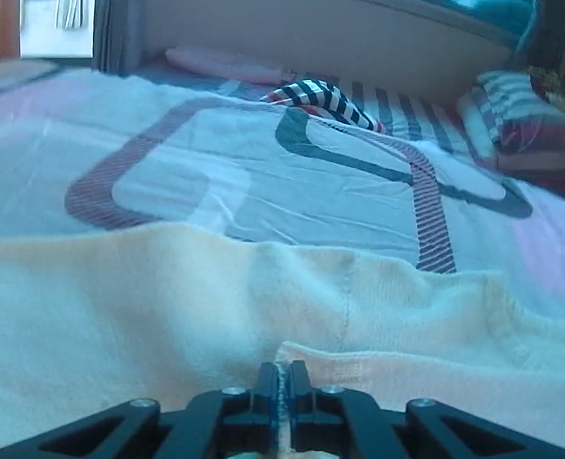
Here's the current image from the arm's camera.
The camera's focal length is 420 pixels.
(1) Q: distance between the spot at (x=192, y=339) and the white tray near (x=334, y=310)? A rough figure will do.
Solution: I don't see any white tray in this image.
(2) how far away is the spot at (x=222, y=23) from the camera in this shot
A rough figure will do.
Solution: Maybe 66 in.
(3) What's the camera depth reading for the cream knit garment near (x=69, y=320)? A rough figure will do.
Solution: Somewhere near 6 in.
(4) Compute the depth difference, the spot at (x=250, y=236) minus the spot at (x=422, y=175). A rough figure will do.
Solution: Around -4 in, I think.
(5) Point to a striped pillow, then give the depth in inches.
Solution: (x=547, y=146), 43 in
